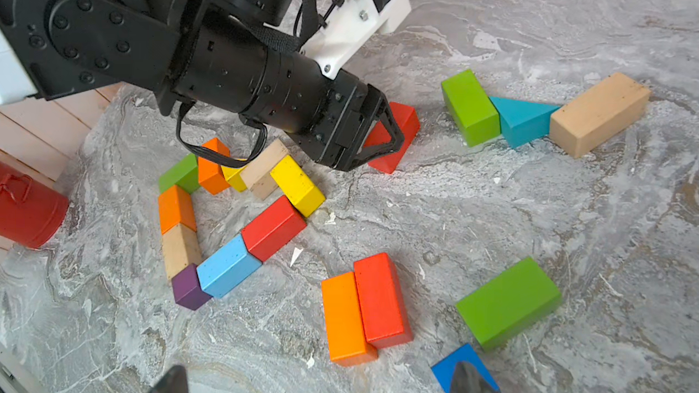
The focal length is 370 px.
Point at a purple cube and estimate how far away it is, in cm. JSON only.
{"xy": [190, 297], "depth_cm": 37.3}
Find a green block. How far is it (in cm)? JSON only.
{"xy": [518, 297], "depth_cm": 24.6}
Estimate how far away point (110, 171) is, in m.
0.609
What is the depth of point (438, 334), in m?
0.282
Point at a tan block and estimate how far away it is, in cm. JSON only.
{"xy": [606, 108], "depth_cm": 27.9}
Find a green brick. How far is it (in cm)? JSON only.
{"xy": [470, 106], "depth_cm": 33.2}
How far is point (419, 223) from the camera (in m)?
0.332
